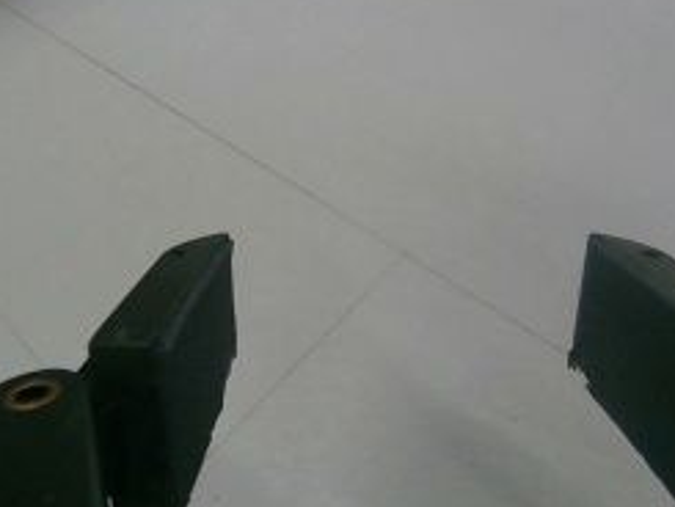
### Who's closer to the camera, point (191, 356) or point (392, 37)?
point (191, 356)

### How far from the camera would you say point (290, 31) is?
25.0 centimetres

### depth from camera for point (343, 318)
16.7 centimetres

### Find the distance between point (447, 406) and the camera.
14.8 centimetres

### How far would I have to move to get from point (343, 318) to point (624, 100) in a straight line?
12.3 centimetres

